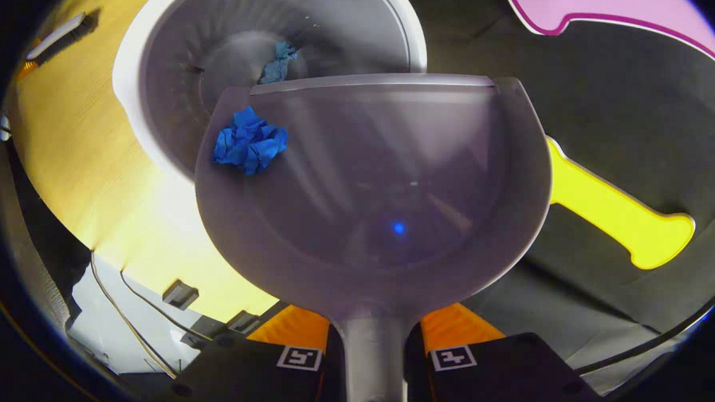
How far back from the point at <402, 293> is the point at <426, 180> along the optical axis, in centimetres? Tell me briefly. Answer: 3.5 cm, approximately.
As seen in the photo, which lies farther from the camera: the point at <343, 313> or the point at <428, 230>? Answer in a sentence. Answer: It would be the point at <428, 230>.
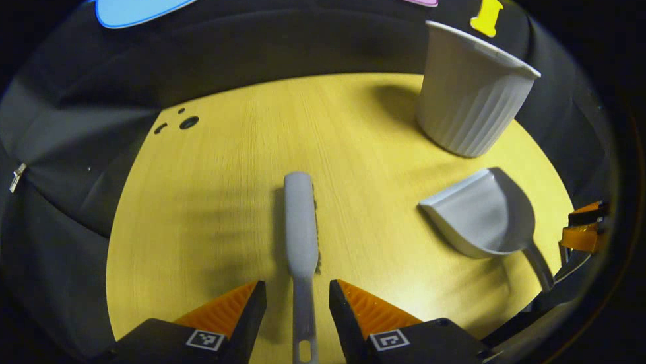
How far back from the point at <447, 260> is the point at <429, 222> along the optical axis, in centimetres? Tell me briefly. Answer: 4.1 cm, approximately.
As seen in the photo, which lies farther from the camera: the point at <323, 280> or the point at <180, 179>? Answer in a sentence. Answer: It would be the point at <180, 179>.
